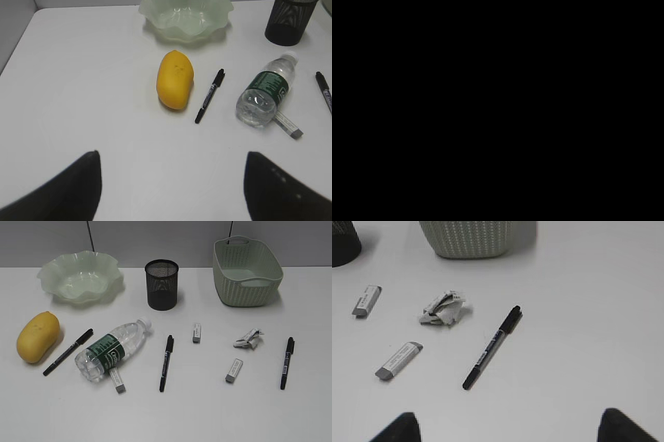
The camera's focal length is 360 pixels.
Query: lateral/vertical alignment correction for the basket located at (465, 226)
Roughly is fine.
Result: The lateral and vertical move bringing the gripper in line with the basket located at (465, 226) is 54mm to the left and 40mm up.
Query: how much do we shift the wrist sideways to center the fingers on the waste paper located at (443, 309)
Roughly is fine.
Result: Taken left-right from the claw, the waste paper located at (443, 309) is located 78mm to the left.
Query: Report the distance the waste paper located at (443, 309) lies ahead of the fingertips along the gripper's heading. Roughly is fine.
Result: To be level with the waste paper located at (443, 309), the gripper must still advance 340mm.
